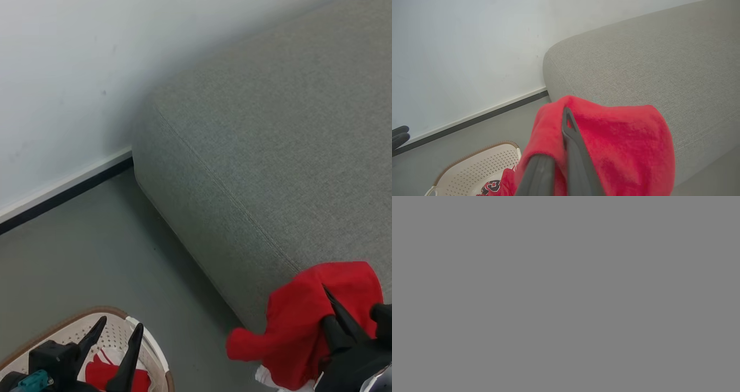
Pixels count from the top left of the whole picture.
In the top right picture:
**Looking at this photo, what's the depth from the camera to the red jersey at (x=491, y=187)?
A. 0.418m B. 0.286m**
A. 0.418m

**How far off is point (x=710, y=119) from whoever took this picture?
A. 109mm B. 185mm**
B. 185mm

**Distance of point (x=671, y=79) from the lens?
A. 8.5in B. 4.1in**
A. 8.5in

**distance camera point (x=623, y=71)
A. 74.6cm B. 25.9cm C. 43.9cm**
B. 25.9cm

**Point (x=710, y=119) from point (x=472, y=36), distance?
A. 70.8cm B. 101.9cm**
A. 70.8cm

